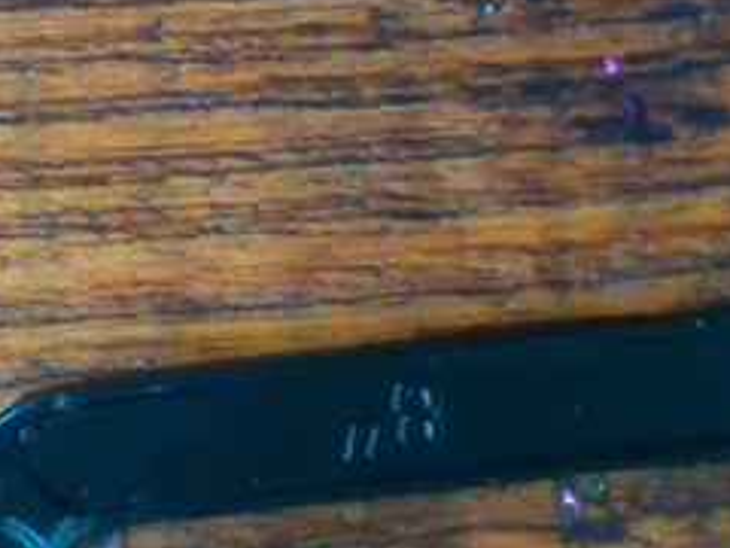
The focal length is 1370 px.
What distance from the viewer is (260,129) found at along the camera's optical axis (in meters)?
0.42

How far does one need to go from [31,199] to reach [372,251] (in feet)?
0.35

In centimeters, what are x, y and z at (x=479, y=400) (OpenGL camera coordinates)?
(3.3, -3.7, -41.2)

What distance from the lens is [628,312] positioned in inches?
17.09

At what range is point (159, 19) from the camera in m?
0.42

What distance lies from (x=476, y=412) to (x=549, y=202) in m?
0.07

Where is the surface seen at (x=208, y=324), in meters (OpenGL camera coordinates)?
(-0.048, -0.015, -0.416)

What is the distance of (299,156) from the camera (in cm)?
42.2

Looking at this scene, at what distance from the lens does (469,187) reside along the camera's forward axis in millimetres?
429

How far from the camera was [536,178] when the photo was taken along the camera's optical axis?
17.01 inches

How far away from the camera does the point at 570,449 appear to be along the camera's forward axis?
1.361 ft

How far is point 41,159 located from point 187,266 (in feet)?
0.18

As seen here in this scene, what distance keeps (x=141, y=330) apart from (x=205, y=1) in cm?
10.3

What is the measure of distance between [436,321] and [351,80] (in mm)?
78

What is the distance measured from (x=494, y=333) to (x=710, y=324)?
6.2cm

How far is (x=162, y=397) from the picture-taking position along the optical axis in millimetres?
400

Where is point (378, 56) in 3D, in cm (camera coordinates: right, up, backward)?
(0.4, 6.7, -42.7)

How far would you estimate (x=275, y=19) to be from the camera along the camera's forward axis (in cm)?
42.3
